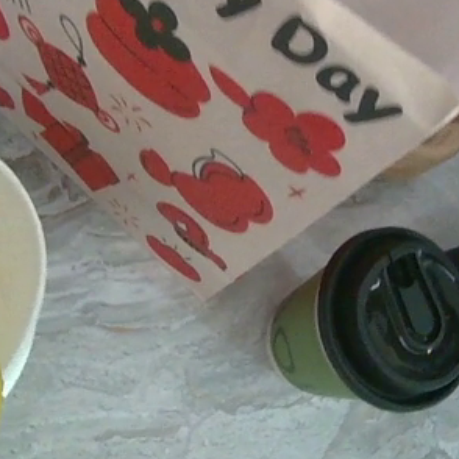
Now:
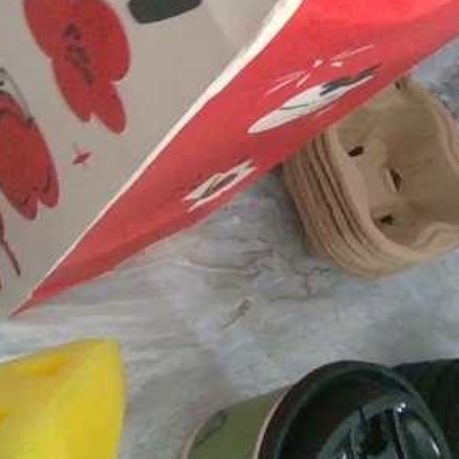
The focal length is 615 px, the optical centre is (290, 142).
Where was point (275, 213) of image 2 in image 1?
hidden
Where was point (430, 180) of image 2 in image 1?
hidden
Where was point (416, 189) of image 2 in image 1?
hidden
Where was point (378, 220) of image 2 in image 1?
hidden
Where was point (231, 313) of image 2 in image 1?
hidden
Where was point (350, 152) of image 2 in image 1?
hidden
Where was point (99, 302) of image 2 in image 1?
hidden
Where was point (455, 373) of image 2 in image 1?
out of view
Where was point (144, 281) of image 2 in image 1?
hidden
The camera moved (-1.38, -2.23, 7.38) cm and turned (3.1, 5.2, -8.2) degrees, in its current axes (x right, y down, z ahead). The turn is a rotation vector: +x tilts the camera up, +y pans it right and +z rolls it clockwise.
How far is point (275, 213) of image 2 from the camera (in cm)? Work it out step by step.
In image 1: hidden, so can't triangulate
Depth by eye ≈ 39.2 cm
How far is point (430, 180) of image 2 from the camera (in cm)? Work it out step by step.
In image 1: hidden, so can't triangulate
Depth by eye ≈ 38.3 cm
